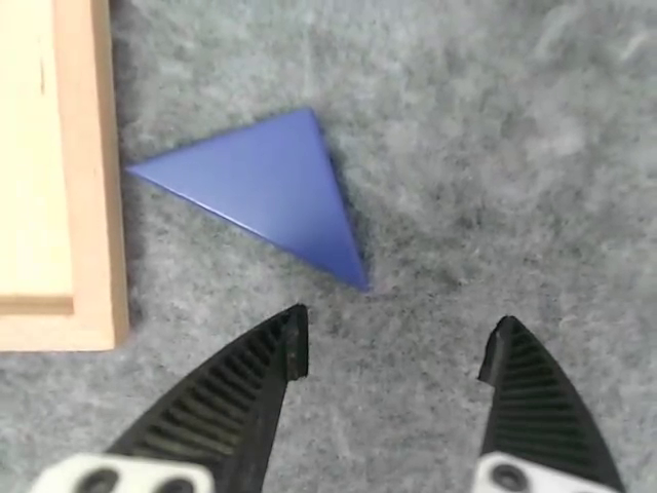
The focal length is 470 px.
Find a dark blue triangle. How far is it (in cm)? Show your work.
Position in the image: (262, 189)
Edges: (247, 229), (308, 109)
Span in the image = √((308 - 247)² + (229 - 109)²) = 135 px
True span ≈ 3.4 cm
Distance from the camera = focal length × true span / span in the image = 470 × 3.4 / 135 = 11.8 cm
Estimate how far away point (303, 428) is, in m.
0.14
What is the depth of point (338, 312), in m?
0.13
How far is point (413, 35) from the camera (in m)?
0.12
